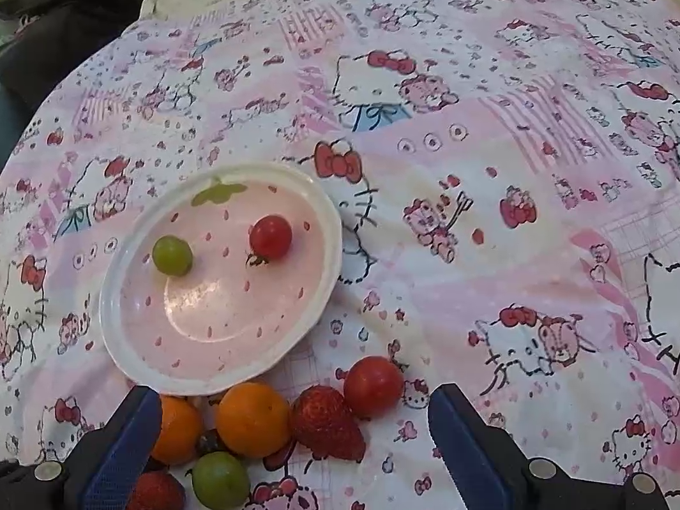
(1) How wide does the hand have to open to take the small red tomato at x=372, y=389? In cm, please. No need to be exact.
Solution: around 3 cm
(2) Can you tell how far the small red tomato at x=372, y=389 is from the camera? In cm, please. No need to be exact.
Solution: around 20 cm
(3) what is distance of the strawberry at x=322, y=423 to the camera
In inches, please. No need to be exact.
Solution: around 8 in
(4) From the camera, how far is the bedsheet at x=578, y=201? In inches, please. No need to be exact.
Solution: around 8 in
